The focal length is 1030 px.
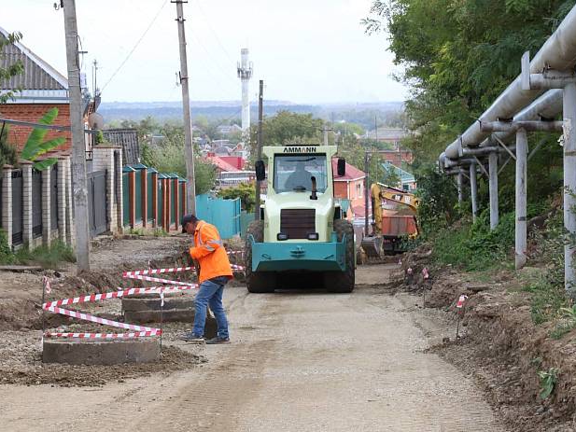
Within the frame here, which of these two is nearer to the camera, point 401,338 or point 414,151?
point 401,338

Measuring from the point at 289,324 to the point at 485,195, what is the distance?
42.3 feet

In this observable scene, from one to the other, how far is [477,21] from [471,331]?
9.94 meters

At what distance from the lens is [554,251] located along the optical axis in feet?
38.9

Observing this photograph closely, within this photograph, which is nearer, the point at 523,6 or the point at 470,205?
the point at 523,6

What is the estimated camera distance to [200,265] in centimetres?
1347

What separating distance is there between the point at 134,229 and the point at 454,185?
40.2ft

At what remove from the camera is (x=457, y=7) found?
2095 centimetres

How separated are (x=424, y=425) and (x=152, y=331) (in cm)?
566

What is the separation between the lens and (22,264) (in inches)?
830

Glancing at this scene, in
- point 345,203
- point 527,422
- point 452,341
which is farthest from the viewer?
point 345,203

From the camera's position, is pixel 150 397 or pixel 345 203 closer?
pixel 150 397

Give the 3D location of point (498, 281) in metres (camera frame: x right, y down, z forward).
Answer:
(3.29, 1.02, 16.22)

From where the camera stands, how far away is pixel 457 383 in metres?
9.91

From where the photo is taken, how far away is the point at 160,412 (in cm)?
849

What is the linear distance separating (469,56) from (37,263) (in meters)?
10.2

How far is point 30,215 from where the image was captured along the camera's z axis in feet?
77.2

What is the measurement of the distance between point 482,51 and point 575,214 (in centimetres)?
1018

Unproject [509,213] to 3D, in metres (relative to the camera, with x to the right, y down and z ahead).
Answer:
(4.89, -0.06, 22.91)

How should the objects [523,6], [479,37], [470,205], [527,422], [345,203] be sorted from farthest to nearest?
[345,203] > [470,205] > [479,37] > [523,6] > [527,422]

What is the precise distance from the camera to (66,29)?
18.9m

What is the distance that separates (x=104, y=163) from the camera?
111 ft

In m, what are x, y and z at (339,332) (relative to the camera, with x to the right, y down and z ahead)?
(0.71, 1.61, 14.22)
